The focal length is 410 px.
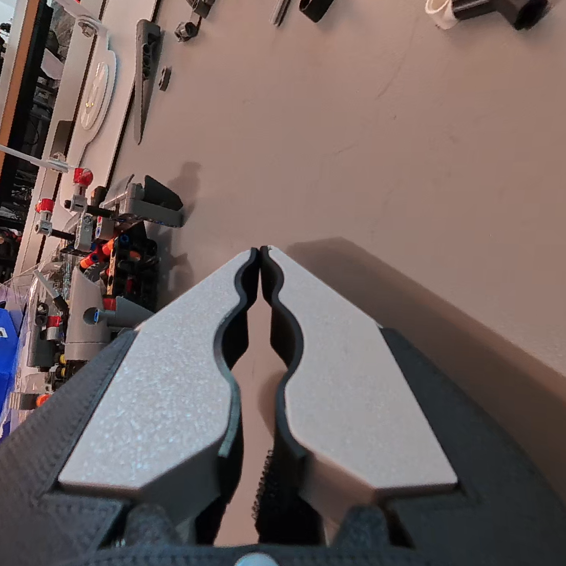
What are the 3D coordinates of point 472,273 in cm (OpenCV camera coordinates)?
(4.6, -0.2, 10.5)

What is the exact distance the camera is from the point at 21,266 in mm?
594

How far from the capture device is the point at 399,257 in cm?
12.1

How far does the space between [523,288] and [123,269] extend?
187 mm

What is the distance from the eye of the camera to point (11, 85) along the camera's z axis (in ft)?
4.66

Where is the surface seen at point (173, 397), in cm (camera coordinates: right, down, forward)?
(-2.1, 2.2, 7.6)

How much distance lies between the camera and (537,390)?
90 mm

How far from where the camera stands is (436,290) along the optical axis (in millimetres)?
111

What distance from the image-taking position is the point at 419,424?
73mm

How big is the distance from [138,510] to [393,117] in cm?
12.5

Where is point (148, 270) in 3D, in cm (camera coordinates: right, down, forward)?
(-7.7, -0.6, 23.0)

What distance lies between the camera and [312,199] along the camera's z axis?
0.501 ft

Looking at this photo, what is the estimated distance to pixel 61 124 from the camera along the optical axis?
0.54m

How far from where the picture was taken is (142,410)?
7.3 cm
